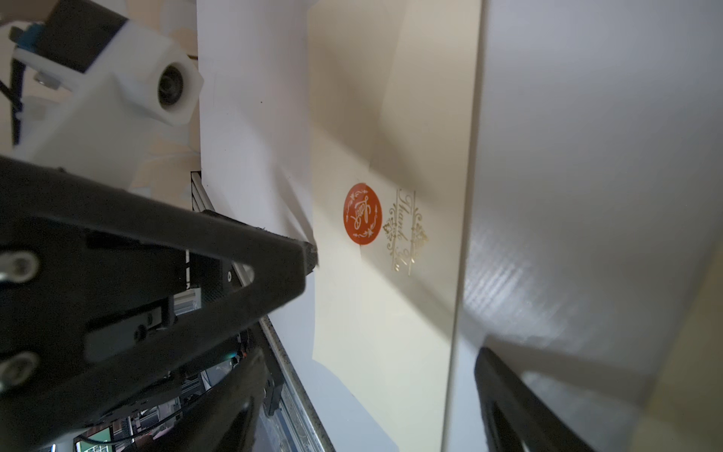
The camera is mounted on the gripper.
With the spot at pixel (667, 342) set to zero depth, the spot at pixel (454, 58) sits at 27 mm.
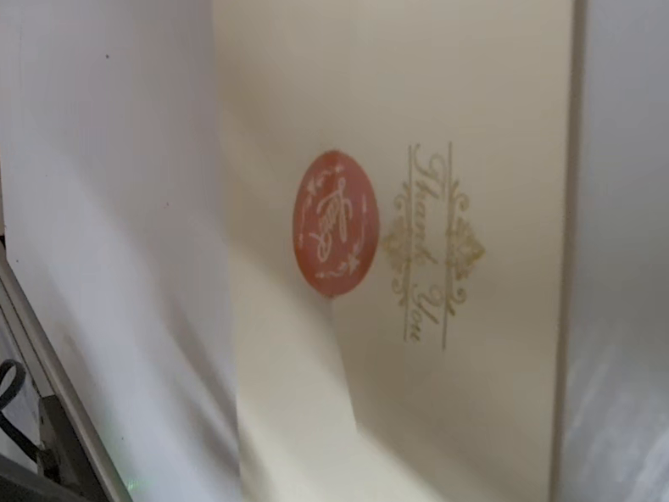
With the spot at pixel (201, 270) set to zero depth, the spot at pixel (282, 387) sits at -34 mm.
